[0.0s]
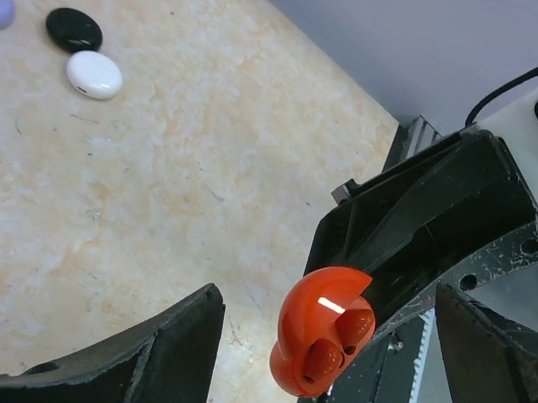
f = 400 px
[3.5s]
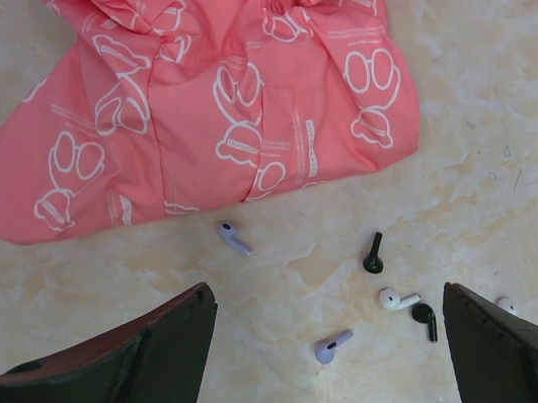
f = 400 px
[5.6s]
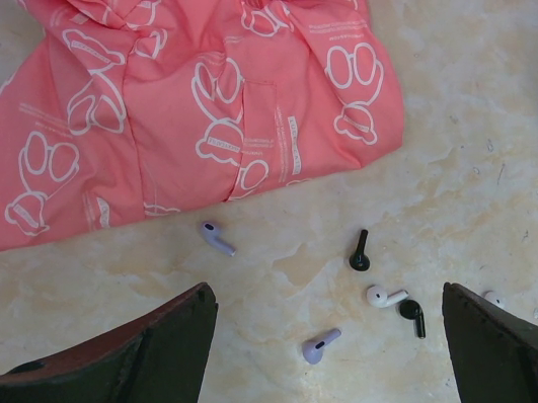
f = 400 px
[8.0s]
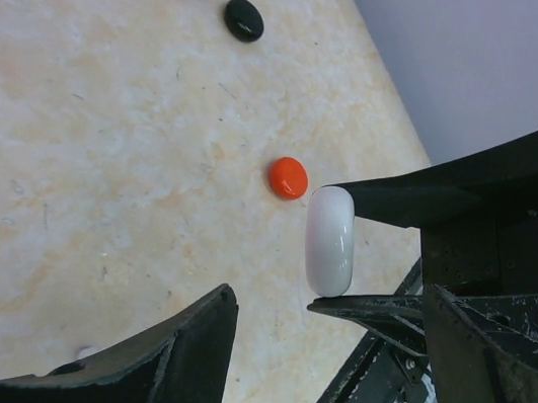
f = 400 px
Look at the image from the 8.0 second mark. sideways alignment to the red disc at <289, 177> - 2 in left.
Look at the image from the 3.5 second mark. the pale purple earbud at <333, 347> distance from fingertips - 6 in.
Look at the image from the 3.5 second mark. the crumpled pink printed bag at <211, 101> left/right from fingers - 3 in left.
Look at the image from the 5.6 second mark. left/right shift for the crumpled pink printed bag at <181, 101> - 3 in left.
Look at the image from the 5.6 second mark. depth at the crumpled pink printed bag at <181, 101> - 9 in.
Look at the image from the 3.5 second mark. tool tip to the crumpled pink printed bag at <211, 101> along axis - 5 in.
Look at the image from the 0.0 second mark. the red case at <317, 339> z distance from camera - 6 in.
